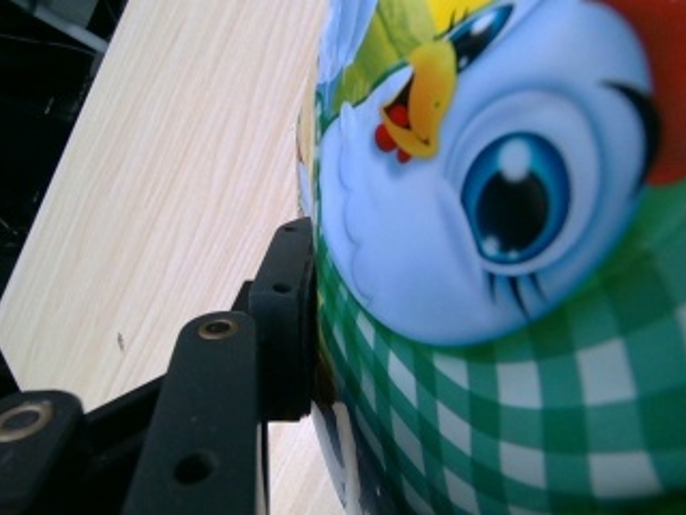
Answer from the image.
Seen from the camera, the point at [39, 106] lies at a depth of 174.8 centimetres.
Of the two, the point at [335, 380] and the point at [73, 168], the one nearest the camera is the point at [335, 380].
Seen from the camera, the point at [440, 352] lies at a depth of 6.3 centimetres.
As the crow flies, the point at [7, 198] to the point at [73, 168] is 156.2 centimetres.
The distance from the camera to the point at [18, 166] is 162.0 centimetres.
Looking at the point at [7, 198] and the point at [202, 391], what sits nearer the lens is the point at [202, 391].
